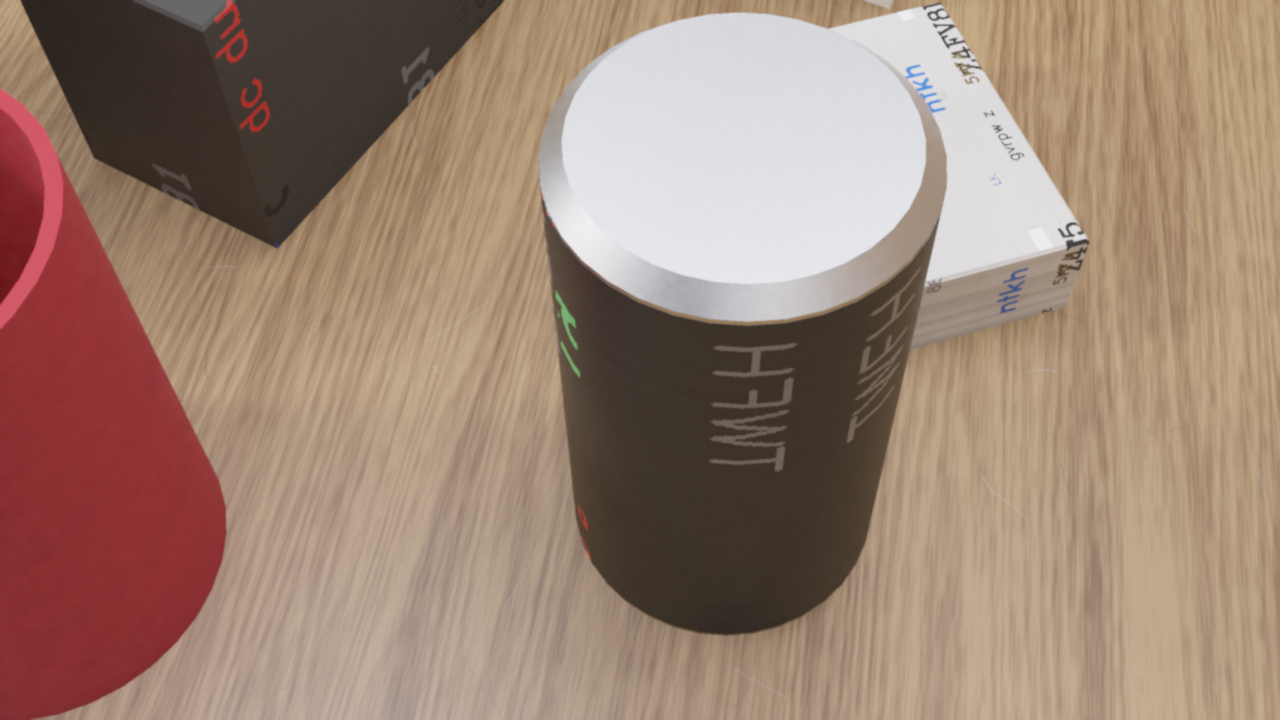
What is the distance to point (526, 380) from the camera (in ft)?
1.188

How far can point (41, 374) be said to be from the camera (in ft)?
0.816

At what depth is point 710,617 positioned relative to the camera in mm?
313

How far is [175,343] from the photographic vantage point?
0.370 meters

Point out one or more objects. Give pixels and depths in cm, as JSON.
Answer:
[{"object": "can", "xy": [734, 307], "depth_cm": 22.5}]

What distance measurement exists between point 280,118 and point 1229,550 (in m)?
0.240

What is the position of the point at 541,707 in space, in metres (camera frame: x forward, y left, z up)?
(0.316, 0.021, -0.073)

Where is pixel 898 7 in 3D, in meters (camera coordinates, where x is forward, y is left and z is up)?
(0.432, -0.074, 0.101)

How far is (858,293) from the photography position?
0.748 ft

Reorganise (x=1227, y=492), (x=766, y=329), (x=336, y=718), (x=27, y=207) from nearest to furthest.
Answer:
(x=766, y=329), (x=27, y=207), (x=336, y=718), (x=1227, y=492)

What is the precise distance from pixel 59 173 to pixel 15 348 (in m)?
0.032

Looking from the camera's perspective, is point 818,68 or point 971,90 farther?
point 971,90

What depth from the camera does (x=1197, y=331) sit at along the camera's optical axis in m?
0.367

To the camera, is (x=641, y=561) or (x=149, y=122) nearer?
(x=641, y=561)

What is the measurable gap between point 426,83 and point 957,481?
18.2 cm

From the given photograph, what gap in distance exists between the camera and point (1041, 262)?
0.350 m

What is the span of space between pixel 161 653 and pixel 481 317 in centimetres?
10.9

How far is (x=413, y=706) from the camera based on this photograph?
0.316 m
